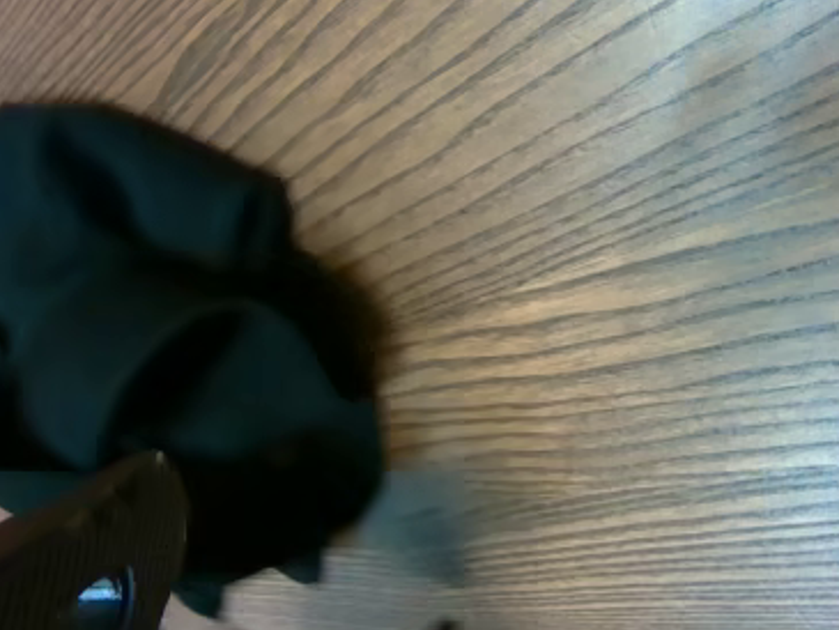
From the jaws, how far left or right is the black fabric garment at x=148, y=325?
left: 0.134 m
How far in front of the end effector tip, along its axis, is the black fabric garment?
0.146 m
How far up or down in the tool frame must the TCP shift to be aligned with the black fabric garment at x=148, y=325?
down: 0.069 m
